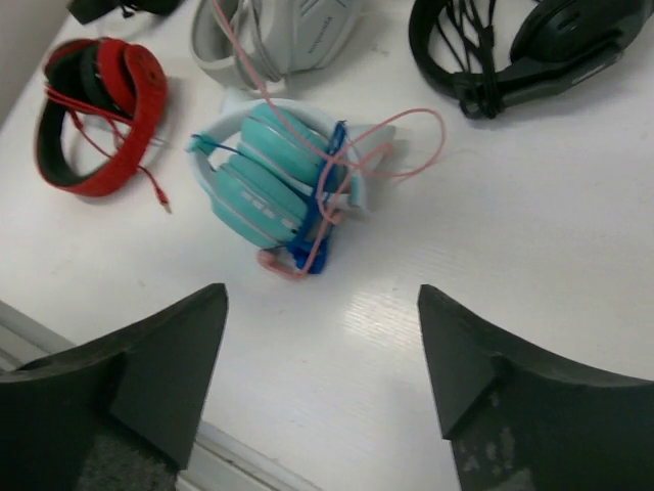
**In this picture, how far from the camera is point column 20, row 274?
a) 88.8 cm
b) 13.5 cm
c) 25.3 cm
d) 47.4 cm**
d)

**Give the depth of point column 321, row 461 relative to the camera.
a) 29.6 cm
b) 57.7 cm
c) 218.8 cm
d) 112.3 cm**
a)

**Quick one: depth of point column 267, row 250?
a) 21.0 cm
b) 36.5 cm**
b)

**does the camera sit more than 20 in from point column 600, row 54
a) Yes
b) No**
b)

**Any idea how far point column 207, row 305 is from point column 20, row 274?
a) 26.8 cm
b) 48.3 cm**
b)

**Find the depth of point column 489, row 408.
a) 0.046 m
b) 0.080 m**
b)

